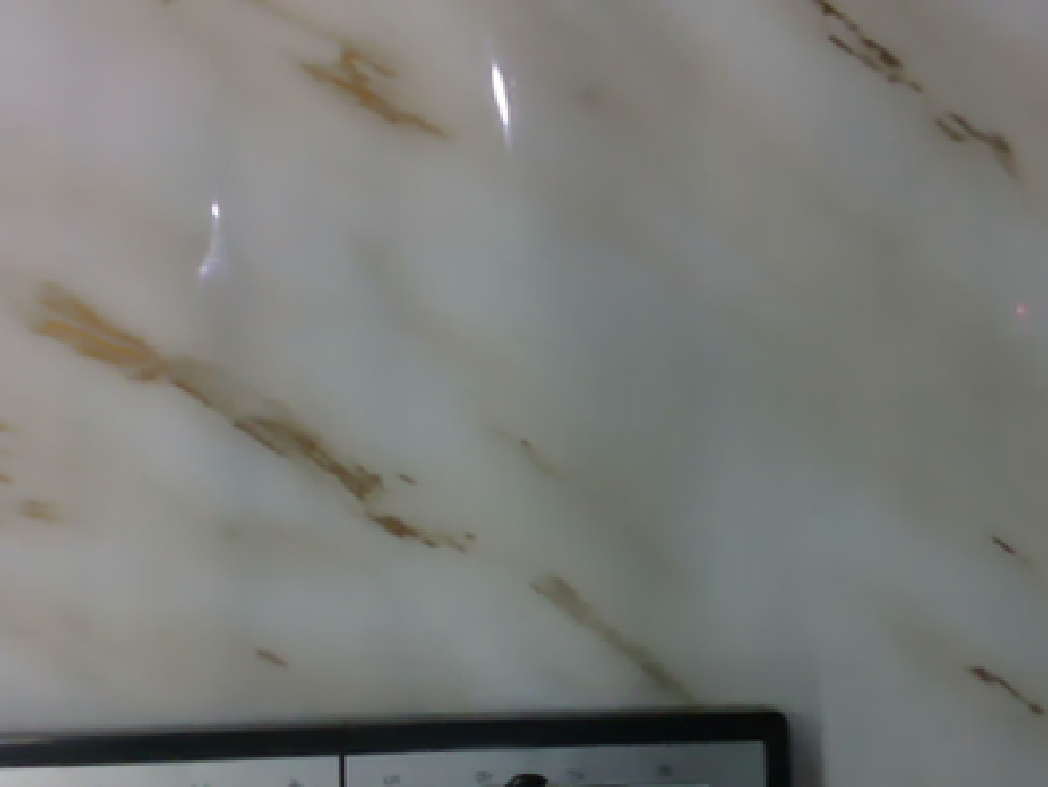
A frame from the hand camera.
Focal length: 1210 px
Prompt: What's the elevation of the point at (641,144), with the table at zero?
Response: 0.0 cm

